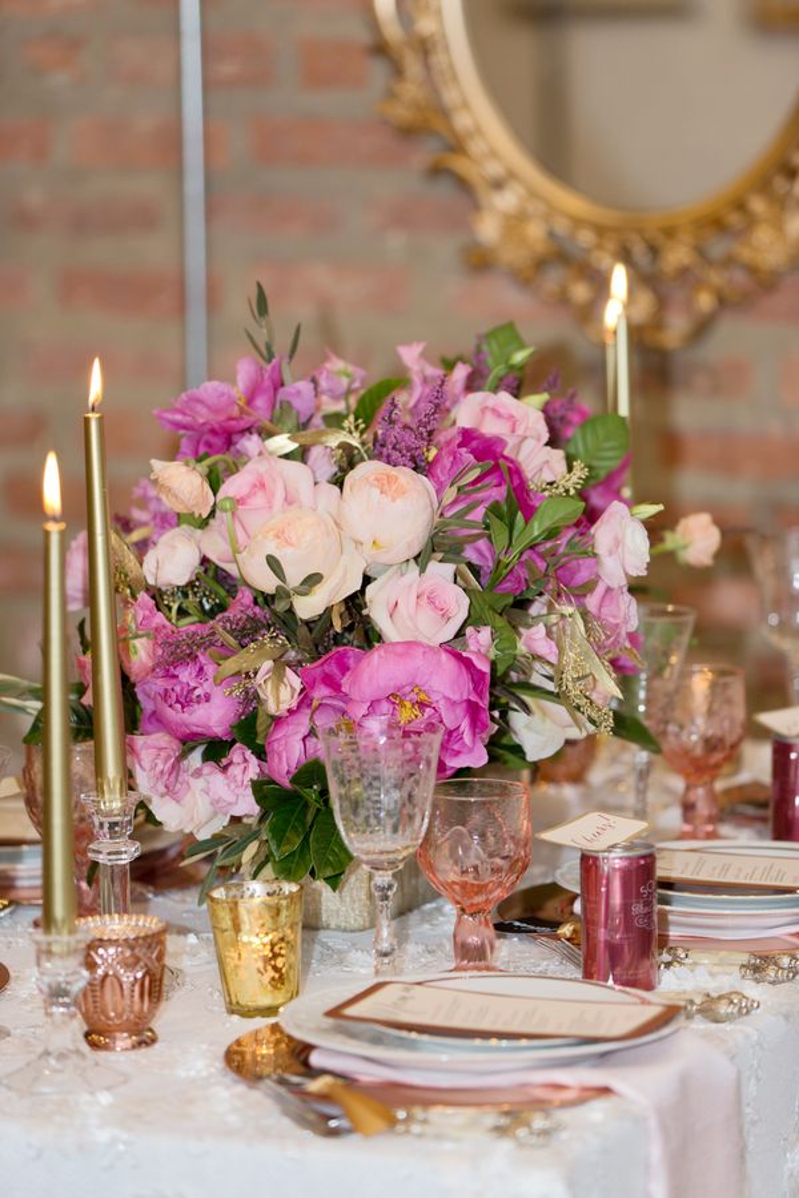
[request] Does the width of the pink stemmed glass seen at column 477, row 856 exceed 0.1 m? Answer yes or no.
[reply] No.
[request] How long is the menu card seen at column 500, row 1014 in actual size? Reply in plain English.
[reply] About 0.21 m, I think.
[request] Actual length of the red brick seen at column 330, row 143, please. Reply in plain English.
[reply] close to 0.23 m
[request] Estimate the camera's range to the gold taper candle seen at column 57, row 724. Reply in plain English.
[reply] Close to 1.55 m.
[request] What's the biggest dimension of the dinner plate seen at column 460, row 1049? Reply in plain English.
[reply] 0.24 m, roughly.
[request] From the gold taper candle seen at column 57, row 724, how far is the pink stemmed glass seen at column 477, row 856? Reply in plain English.
[reply] That's roughly 0.36 m.
[request] What distance separates the pink stemmed glass seen at column 477, row 856 from the camera? Reply in plain English.
[reply] About 1.78 m.
[request] Please, the length of the gold taper candle seen at column 57, row 724? Reply in plain English.
[reply] It comes to about 0.29 m.
